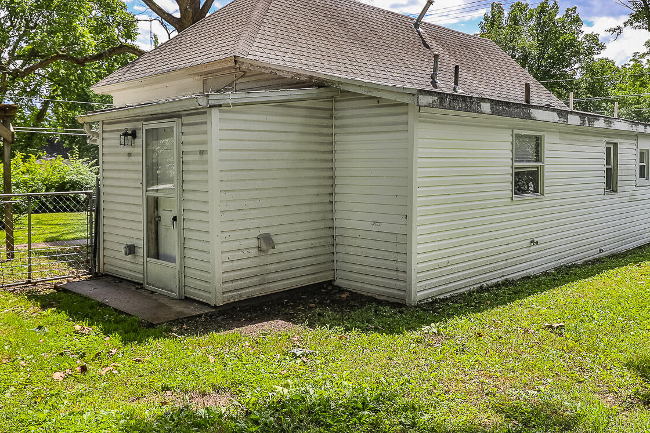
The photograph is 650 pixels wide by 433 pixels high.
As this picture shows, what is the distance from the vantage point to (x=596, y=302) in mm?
7198

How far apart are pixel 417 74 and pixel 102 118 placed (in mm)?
5804

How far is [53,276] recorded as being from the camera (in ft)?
31.0

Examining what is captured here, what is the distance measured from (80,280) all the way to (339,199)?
468 centimetres

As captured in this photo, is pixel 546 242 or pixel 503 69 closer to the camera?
pixel 546 242

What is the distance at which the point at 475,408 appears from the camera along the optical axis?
404cm

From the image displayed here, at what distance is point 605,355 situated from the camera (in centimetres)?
515

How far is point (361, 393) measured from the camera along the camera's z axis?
4.35m

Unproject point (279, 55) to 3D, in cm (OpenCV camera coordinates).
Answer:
(-66, -248, 770)

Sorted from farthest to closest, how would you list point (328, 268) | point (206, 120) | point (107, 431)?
1. point (328, 268)
2. point (206, 120)
3. point (107, 431)

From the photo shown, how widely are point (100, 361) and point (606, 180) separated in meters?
11.3

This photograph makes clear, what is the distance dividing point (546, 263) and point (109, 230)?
8120 millimetres

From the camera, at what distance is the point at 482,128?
786 centimetres

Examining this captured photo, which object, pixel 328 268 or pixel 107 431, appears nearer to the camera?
pixel 107 431

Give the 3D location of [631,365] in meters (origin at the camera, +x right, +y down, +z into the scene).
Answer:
(3.14, 1.52, 4.87)

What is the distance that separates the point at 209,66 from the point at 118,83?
3.61 meters

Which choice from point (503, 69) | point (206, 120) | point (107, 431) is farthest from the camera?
point (503, 69)

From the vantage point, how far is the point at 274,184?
737cm

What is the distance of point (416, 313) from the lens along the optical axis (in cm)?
669

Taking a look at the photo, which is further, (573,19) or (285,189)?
(573,19)

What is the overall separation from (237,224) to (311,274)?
5.05ft

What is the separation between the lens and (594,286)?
8.24 metres

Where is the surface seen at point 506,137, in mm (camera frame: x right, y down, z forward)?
(3178, -1377, 8365)
